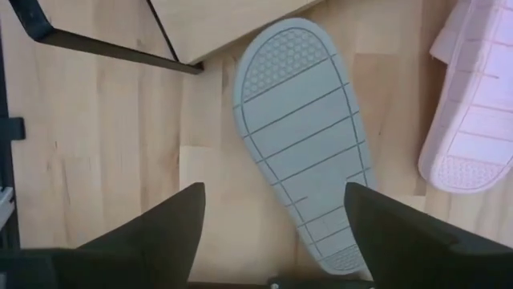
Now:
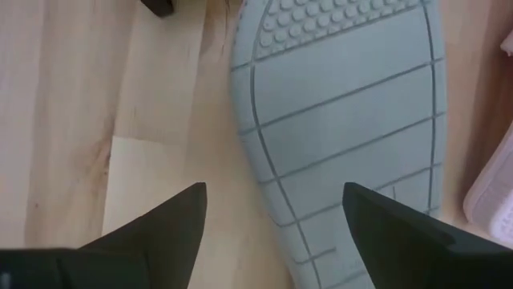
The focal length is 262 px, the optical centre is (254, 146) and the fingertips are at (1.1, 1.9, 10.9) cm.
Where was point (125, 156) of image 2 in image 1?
[187, 157]
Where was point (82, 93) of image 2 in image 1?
[160, 123]
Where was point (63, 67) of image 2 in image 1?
[149, 110]
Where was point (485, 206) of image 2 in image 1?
[427, 163]
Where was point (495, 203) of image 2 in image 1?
[431, 159]
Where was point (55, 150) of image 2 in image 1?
[150, 157]
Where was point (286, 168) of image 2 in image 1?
[267, 153]
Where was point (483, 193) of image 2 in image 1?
[426, 154]
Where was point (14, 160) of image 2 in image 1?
[130, 164]
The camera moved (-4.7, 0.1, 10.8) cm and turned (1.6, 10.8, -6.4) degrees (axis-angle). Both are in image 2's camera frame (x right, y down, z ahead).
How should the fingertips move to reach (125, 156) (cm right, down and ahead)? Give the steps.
In image 1: (187, 157)
Lens distortion: small
Without the rotation = (187, 157) rotated by (-1.6, -10.8, 6.4) degrees = (130, 154)
Parallax in x = 130 - 125 = 5 px, too small to triangulate
Estimated depth: about 18.5 cm
Right of the camera = (x - centre x) * depth / focal length = (125 - 254) * 18.5 / 262 = -9.1 cm
Down from the camera = (y - centre y) * depth / focal length = (156 - 146) * 18.5 / 262 = 0.7 cm
From the fingertips = (right, down, depth) - fingertips = (-9.1, 0.7, 18.5) - (1.1, 1.9, 10.9) = (-10.2, -1.2, 7.6) cm
Between the fingers? no
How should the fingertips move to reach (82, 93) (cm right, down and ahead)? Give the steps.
In image 1: (160, 123)
Lens distortion: small, but there's too little parallax to triangulate reliably
Estimated depth: about 17.6 cm
Right of the camera: about -11.7 cm
Down from the camera: about -3.6 cm
From the fingertips = (right, down, depth) - fingertips = (-11.7, -3.6, 17.6) - (1.1, 1.9, 10.9) = (-12.8, -5.5, 6.7) cm
Between the fingers? no
